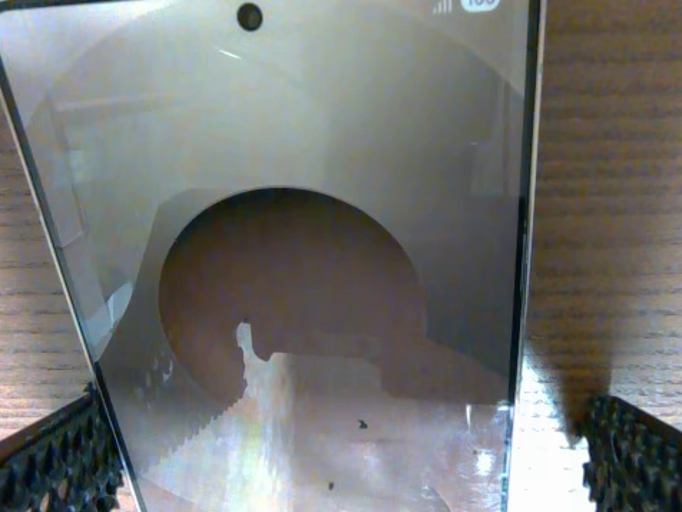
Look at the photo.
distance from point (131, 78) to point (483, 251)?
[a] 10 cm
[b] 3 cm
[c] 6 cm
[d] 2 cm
c

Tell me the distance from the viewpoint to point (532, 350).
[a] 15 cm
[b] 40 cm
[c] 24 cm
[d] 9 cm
d

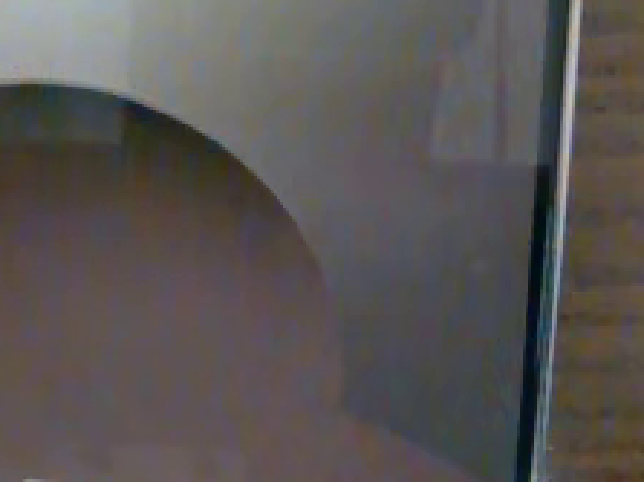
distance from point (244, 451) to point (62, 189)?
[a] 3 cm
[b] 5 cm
a

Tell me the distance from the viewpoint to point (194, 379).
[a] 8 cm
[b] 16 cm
a

